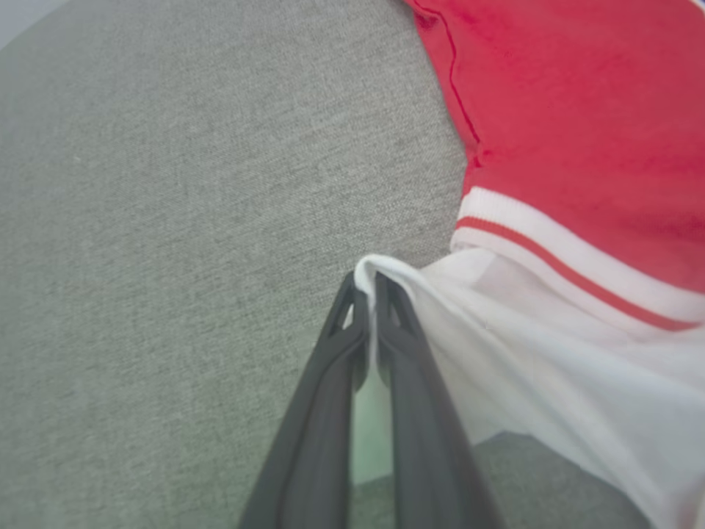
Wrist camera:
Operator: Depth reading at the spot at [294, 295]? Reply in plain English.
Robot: The depth is 121 mm.
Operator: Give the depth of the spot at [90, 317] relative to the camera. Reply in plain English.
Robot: Looks like 146 mm.
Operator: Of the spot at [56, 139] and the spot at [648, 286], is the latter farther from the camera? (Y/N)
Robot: N
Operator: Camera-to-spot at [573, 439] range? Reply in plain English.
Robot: I'd estimate 87 mm.
